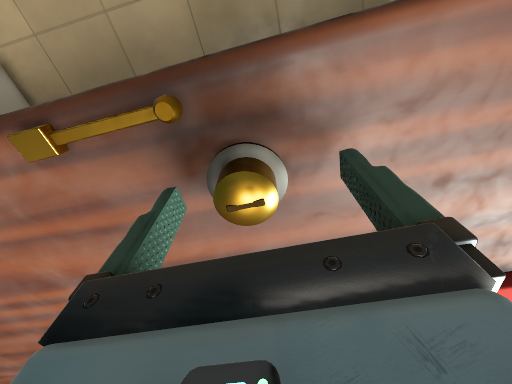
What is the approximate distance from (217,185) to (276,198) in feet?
0.14

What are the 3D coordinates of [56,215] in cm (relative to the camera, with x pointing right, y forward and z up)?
(-18.9, 20.9, -2.2)

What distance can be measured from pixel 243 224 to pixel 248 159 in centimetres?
5.0

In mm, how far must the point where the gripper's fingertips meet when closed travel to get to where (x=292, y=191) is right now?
52

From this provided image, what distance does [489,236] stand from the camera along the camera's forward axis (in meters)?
0.22

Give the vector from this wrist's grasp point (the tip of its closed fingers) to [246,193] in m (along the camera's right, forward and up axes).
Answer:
(-0.007, -0.001, -0.008)

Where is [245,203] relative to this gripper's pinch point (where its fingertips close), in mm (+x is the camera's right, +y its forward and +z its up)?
(-8, 2, -15)

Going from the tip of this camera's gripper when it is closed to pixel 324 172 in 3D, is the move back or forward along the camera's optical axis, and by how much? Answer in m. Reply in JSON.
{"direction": "forward", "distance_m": 0.032}

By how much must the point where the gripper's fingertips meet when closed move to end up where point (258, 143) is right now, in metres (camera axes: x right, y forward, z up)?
(0.001, 0.019, 0.031)

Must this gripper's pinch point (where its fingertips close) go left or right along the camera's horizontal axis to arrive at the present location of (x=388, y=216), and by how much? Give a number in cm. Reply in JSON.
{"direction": "right", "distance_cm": 5.2}

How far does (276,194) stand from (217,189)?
0.04 metres

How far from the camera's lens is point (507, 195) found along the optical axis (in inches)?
7.68

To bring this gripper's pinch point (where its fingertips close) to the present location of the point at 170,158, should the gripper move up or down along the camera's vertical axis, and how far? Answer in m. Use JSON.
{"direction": "up", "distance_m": 0.020}

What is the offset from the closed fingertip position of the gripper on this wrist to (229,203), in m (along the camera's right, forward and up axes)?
(-0.020, 0.003, -0.015)

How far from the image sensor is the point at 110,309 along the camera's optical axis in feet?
0.20

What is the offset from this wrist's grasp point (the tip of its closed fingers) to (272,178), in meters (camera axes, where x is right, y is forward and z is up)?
(0.011, 0.010, 0.003)

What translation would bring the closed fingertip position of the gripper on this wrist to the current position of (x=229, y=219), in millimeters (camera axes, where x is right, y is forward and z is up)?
(-21, 13, -28)

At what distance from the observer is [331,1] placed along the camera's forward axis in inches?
30.65

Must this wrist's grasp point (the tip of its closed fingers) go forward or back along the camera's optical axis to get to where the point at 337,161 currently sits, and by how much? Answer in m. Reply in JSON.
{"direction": "forward", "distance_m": 0.026}

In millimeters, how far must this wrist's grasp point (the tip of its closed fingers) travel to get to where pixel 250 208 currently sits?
20
